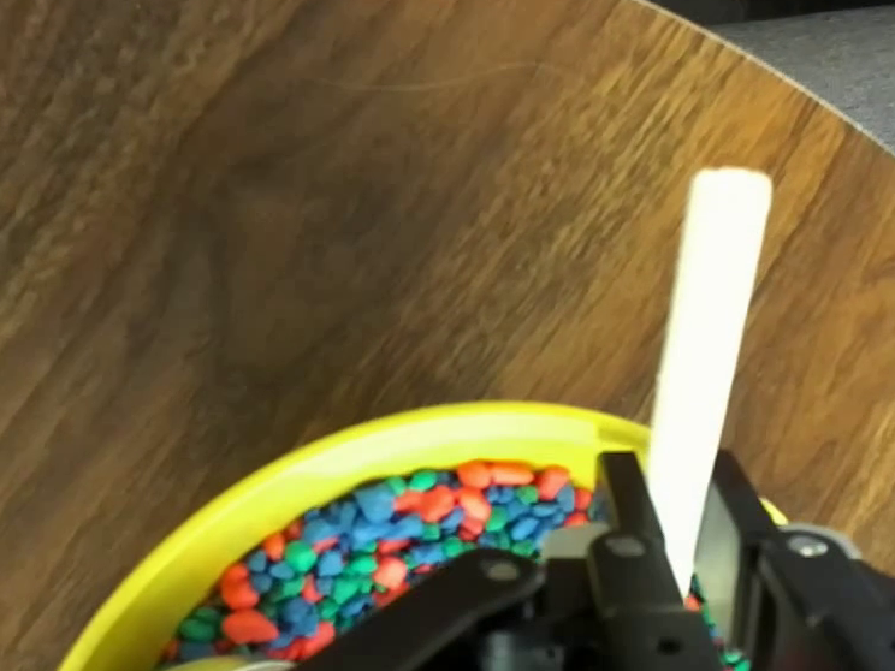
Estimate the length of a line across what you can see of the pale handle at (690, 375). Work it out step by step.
Physical size ≈ 1.2 cm
Endpoints: (659, 369), (732, 383)
Size in pixels = sqrt((732 - 659)^2 + (383 - 369)^2) = 74 px
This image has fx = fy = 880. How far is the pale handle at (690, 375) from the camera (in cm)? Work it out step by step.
Distance = focal length * physical size / size in pixels = 880 * 1.2 / 74 = 14.3 cm
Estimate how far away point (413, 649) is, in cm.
10.3
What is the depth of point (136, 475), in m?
0.210
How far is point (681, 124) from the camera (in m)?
0.249
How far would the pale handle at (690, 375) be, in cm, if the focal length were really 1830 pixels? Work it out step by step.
Distance = focal length * physical size / size in pixels = 1830 * 1.2 / 74 = 29.7 cm
